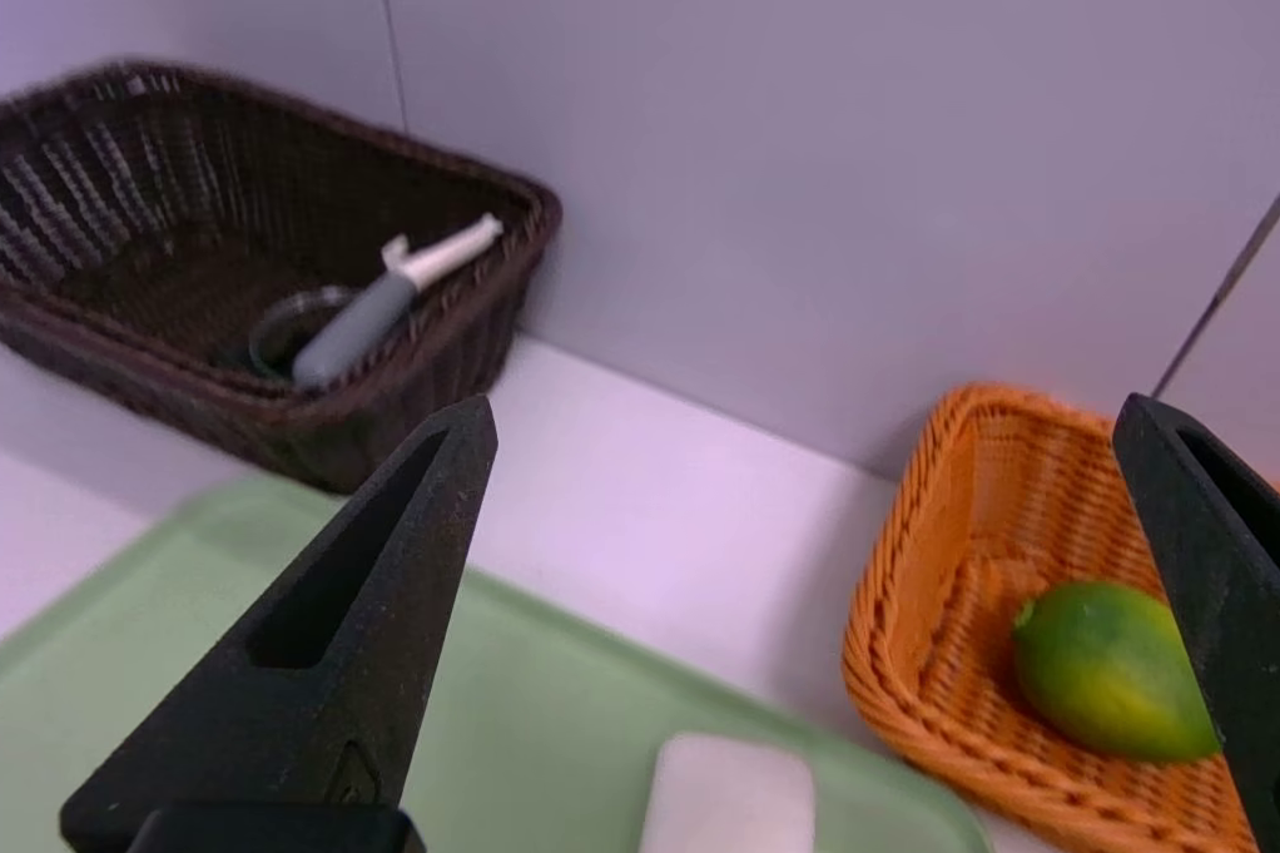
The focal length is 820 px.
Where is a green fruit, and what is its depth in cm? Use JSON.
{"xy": [1106, 670], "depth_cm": 30.0}
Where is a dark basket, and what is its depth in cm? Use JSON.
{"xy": [74, 150], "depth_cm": 44.6}
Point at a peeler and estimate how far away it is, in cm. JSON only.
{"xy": [382, 306], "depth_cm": 37.6}
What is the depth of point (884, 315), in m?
0.39
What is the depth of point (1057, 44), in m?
0.29
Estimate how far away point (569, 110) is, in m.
0.39
